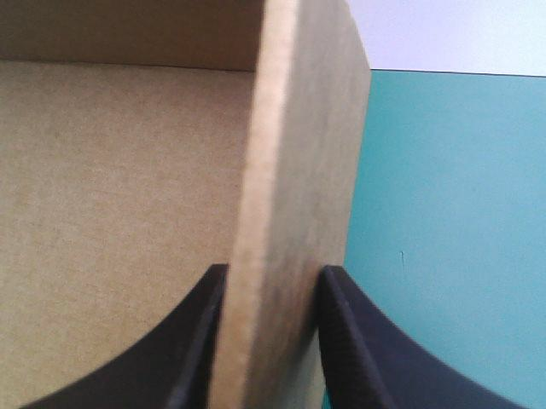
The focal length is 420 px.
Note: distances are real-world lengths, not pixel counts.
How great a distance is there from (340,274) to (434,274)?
28.3 cm

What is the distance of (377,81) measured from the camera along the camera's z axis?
1.597 feet

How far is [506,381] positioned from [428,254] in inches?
4.27

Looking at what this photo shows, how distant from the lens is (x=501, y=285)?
1.117 ft

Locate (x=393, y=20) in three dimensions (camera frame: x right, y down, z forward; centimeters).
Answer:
(15.2, -20.6, 53.1)

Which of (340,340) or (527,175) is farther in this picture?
(527,175)

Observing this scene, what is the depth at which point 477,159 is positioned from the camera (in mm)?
399

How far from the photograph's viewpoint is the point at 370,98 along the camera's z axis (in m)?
0.479

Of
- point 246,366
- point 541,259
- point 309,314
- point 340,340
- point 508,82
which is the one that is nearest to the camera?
point 246,366

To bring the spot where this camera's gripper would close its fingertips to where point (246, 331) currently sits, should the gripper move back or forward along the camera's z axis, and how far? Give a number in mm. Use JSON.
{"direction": "back", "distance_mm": 51}

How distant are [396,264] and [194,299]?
312mm

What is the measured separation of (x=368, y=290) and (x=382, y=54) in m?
0.288

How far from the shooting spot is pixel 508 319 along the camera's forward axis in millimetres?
327

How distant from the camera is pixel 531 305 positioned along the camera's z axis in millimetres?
327

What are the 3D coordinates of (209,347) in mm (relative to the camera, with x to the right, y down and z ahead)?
(-13, 32, 85)

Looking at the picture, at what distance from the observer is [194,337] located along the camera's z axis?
0.081m

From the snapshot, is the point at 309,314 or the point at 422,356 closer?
the point at 422,356

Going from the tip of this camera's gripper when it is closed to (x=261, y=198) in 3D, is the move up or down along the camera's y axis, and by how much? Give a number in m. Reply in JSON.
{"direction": "up", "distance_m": 0.030}

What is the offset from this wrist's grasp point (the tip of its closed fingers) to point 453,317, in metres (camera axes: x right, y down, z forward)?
(0.144, 0.074, 0.219)

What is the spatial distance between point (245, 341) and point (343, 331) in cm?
2.8

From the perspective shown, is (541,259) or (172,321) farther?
(541,259)

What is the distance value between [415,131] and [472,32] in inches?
5.74

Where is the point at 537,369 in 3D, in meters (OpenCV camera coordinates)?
(0.190, 0.133, 0.305)

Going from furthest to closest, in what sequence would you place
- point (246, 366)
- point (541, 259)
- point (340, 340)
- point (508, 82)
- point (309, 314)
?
1. point (508, 82)
2. point (541, 259)
3. point (309, 314)
4. point (340, 340)
5. point (246, 366)

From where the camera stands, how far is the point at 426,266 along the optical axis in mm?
367

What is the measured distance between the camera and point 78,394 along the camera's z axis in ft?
0.201

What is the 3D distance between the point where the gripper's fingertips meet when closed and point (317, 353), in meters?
0.026
